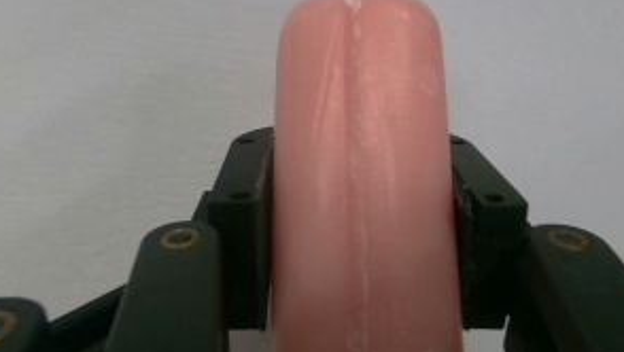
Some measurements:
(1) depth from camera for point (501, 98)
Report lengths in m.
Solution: 0.138 metres
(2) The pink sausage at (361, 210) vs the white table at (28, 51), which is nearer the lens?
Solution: the pink sausage
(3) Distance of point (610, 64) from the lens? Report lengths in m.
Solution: 0.146 metres
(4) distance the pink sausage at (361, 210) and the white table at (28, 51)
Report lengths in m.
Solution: 0.104 metres
